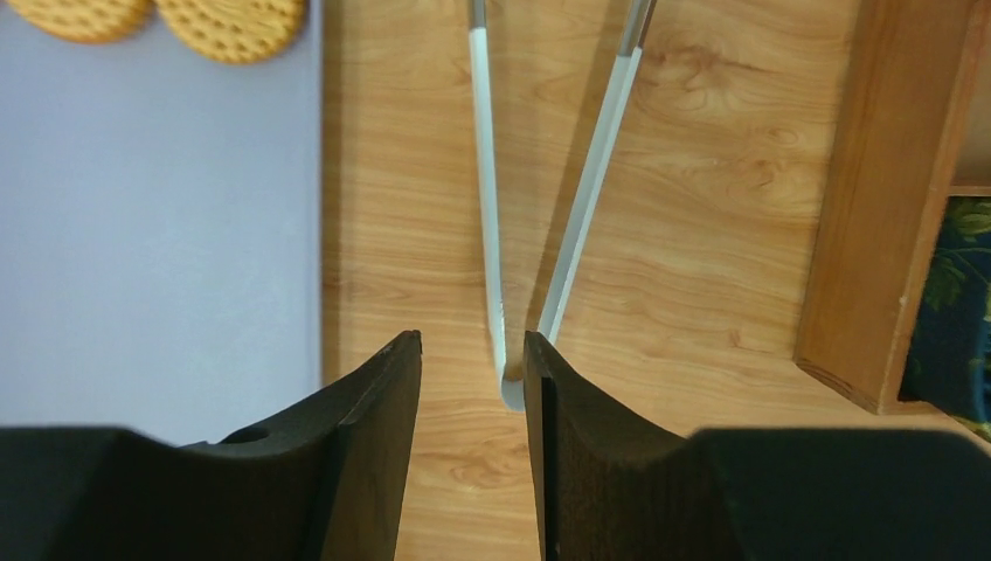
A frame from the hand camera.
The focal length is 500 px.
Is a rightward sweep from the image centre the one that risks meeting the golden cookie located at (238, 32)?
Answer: No
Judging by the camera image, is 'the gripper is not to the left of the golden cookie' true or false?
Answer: True
